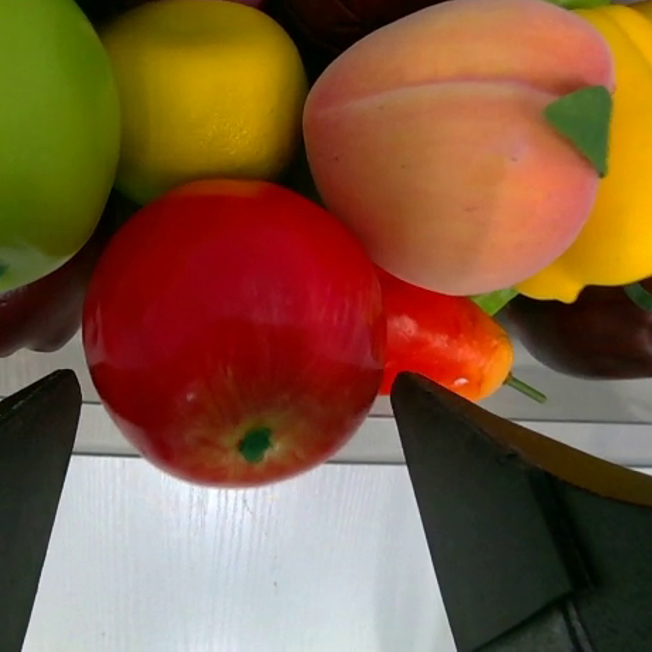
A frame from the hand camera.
Q1. which of the object at (641, 159) and the red round fruit at (234, 328) does the camera see from farther away
A1. object at (641, 159)

Q2. Hey, how wide's the red round fruit at (234, 328)? Answer in mm. Just the number.
A2. 72

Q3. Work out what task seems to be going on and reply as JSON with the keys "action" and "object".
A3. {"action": "grasp", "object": "red apple-like fruit"}

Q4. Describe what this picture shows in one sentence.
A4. A close-up view from a gripper shows its two dark jaws on either side of a shiny red apple-like fruit, with a peach, a green fruit, yellow fruits and a red pepper piled around it above a white surface.

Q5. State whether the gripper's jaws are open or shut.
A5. Open.

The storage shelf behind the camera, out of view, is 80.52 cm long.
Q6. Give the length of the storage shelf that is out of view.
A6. The storage shelf is 80.52 cm long.

